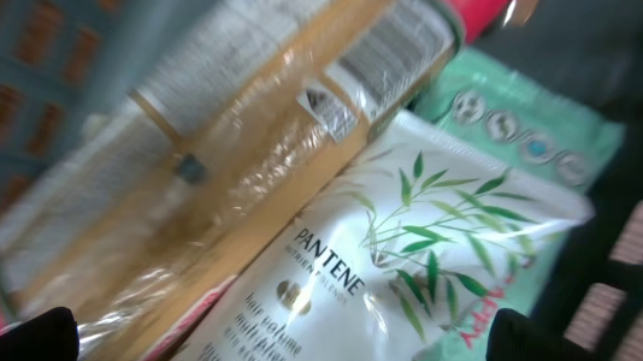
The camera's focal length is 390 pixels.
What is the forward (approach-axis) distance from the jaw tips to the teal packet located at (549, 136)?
7.9 cm.
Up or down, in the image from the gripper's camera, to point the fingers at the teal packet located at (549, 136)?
Up.
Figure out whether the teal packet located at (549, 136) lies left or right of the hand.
Right.
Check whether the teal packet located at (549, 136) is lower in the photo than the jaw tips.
No.
